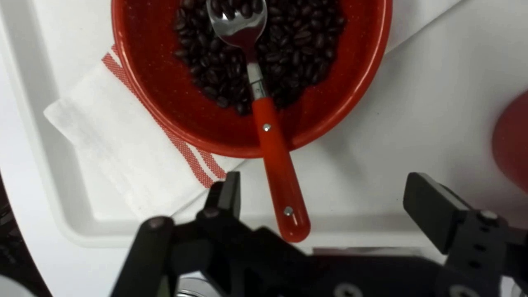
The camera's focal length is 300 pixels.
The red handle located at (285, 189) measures 0.016 meters across.
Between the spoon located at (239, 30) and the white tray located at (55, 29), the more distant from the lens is the white tray.
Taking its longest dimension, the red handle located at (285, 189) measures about 0.091 meters.
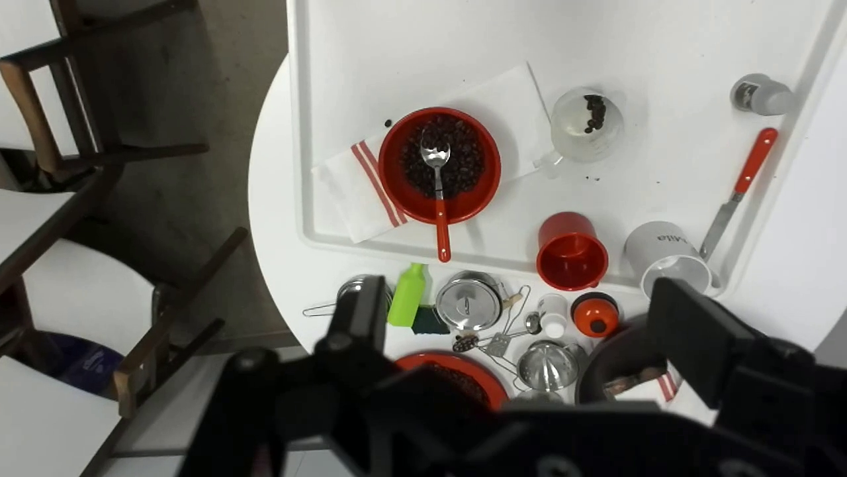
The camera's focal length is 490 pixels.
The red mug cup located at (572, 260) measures 0.095 meters across.
